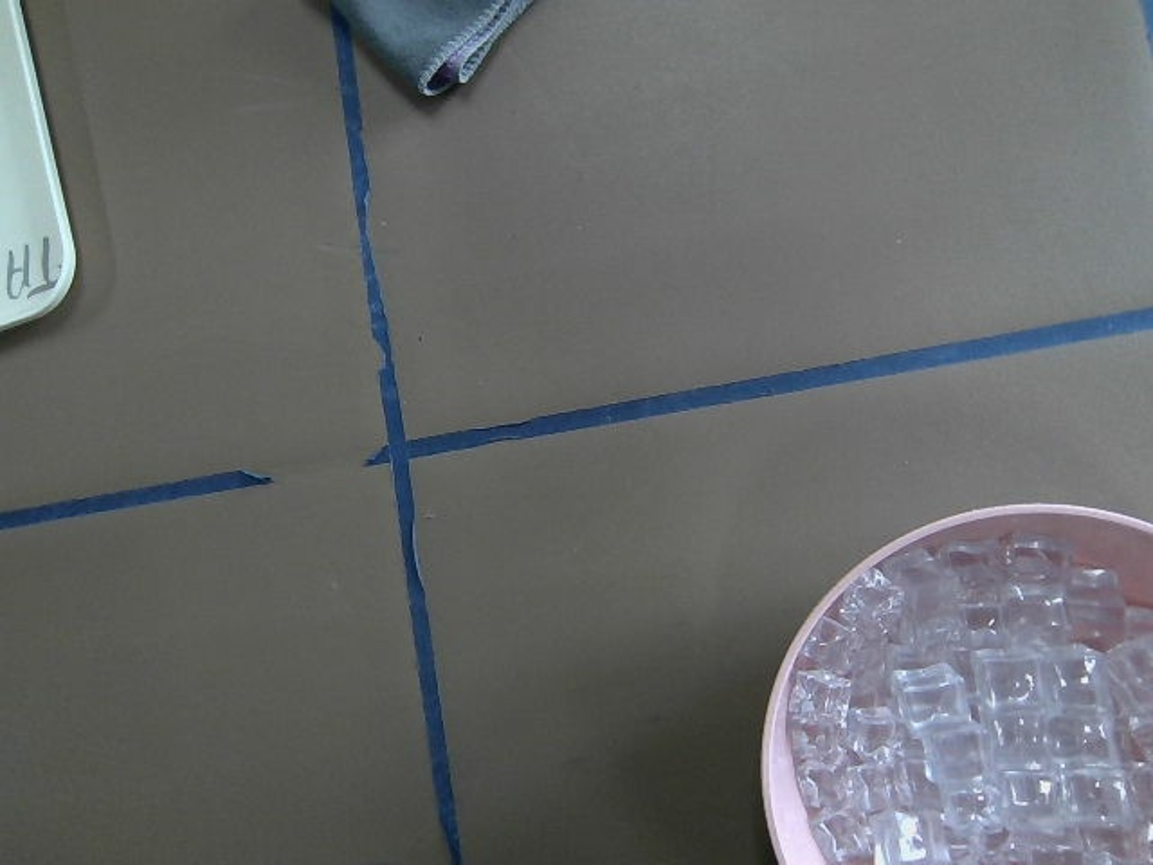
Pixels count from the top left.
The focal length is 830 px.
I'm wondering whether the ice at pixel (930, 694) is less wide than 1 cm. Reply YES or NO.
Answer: NO
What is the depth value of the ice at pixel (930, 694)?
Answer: 34.8 cm
